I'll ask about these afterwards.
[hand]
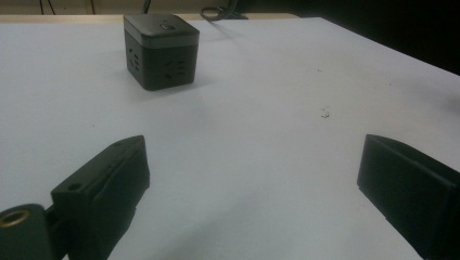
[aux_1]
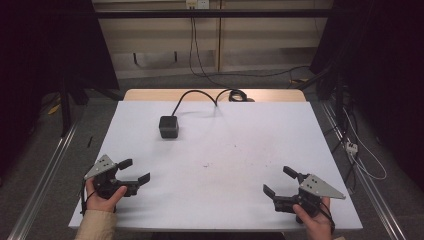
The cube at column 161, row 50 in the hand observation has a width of 7.2 centimeters.
